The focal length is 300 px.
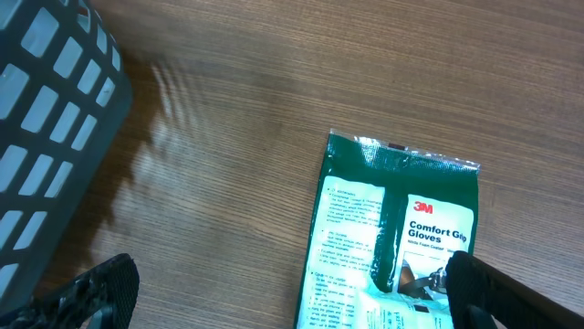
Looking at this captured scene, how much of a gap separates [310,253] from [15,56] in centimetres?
22.1

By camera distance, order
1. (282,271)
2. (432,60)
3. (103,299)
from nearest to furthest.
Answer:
(103,299) → (282,271) → (432,60)

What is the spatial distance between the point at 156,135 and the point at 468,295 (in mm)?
264

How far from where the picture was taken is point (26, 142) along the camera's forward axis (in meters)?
0.179

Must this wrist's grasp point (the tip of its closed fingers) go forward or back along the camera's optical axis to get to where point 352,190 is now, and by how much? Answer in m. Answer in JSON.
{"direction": "forward", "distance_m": 0.154}

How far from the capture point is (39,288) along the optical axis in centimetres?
23.9

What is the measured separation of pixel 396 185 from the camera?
25.1 cm

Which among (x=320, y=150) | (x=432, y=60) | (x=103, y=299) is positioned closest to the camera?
(x=103, y=299)

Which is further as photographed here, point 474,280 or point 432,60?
point 432,60

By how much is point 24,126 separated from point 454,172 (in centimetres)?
31.9

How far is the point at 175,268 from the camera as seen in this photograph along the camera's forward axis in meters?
0.245

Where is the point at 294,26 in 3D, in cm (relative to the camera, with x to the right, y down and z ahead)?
(0.1, -14.1, 29.9)

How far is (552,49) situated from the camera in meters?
0.300

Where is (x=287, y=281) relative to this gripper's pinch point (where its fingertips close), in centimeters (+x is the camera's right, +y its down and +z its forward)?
(-0.4, 6.2, 14.9)

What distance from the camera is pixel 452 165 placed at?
266 millimetres

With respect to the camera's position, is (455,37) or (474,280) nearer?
(474,280)

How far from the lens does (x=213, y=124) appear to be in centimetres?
27.3

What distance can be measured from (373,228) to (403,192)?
0.132 feet

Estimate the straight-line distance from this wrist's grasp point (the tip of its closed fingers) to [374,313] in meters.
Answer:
0.134

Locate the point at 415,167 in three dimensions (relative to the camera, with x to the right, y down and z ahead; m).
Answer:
(0.108, 0.002, 0.260)

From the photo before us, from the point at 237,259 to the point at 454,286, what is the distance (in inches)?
7.52

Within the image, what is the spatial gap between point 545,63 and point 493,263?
21.0cm

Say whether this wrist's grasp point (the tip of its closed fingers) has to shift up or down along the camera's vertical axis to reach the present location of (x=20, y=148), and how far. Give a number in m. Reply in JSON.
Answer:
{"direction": "up", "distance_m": 0.044}

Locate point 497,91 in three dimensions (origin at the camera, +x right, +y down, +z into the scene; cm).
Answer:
(20.1, -7.2, 28.8)

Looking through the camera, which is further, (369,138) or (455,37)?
(455,37)

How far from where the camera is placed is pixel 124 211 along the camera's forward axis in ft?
0.833

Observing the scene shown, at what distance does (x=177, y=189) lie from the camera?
25.9cm
